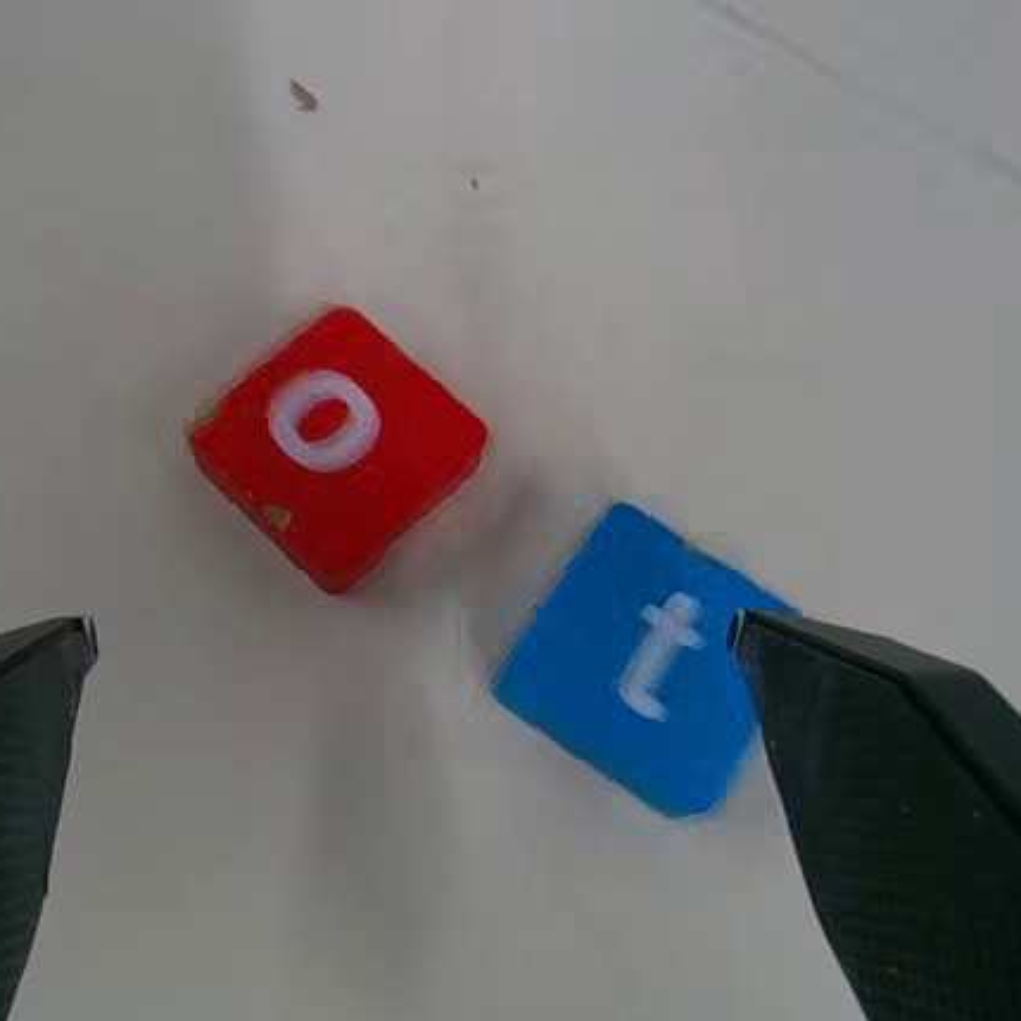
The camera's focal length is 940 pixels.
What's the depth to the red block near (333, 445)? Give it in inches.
Maybe 6 inches.
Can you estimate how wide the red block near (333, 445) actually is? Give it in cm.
4 centimetres
